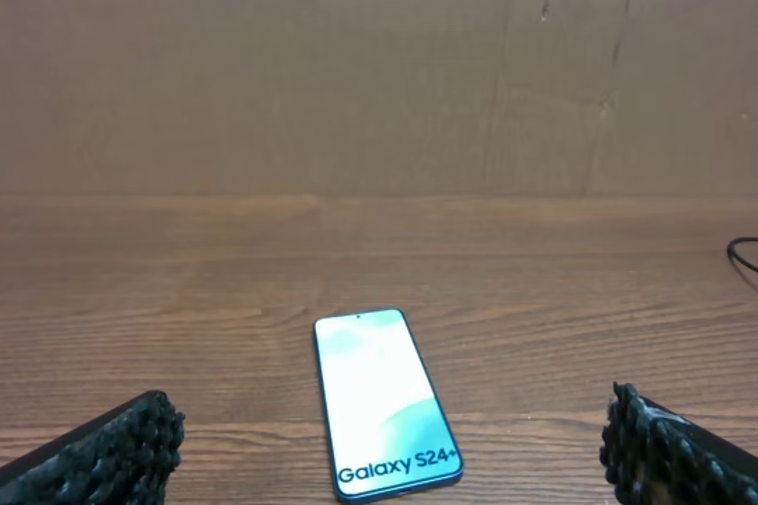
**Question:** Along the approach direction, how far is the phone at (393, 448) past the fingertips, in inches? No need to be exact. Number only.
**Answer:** 5

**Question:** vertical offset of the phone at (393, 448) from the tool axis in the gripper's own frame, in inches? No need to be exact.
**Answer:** down: 6

